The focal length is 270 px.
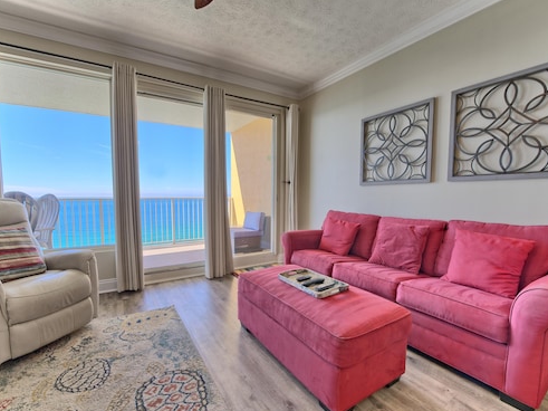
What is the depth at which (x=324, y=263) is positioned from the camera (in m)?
2.56

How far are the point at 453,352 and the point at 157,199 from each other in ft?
16.4

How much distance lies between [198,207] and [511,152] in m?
4.82

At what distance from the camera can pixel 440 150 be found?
2.62 m

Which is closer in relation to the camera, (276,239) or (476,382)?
(476,382)

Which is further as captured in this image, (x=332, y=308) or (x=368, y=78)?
(x=368, y=78)

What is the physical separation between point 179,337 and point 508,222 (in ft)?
8.83

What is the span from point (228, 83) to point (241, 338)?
3.13 m

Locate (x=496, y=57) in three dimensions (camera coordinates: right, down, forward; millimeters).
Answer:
(1754, -1165, 2292)

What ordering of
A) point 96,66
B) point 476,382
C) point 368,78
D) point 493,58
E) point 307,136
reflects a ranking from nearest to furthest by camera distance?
1. point 476,382
2. point 493,58
3. point 96,66
4. point 368,78
5. point 307,136

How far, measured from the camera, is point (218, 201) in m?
3.44

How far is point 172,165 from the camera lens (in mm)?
5419

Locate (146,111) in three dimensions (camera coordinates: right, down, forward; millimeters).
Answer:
(-2175, -1584, 4503)

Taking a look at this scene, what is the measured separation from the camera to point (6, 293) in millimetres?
1540

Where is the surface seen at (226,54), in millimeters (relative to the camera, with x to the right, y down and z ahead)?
(-577, -1757, 3194)

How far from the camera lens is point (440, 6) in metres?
2.49

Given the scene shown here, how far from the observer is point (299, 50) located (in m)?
3.17

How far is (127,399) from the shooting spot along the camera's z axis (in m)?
1.32

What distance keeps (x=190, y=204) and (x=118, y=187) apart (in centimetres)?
268

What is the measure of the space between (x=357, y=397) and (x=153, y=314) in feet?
5.95

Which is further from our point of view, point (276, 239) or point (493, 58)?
point (276, 239)

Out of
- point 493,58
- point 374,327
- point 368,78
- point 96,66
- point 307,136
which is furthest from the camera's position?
point 307,136

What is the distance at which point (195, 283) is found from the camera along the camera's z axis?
10.6 ft
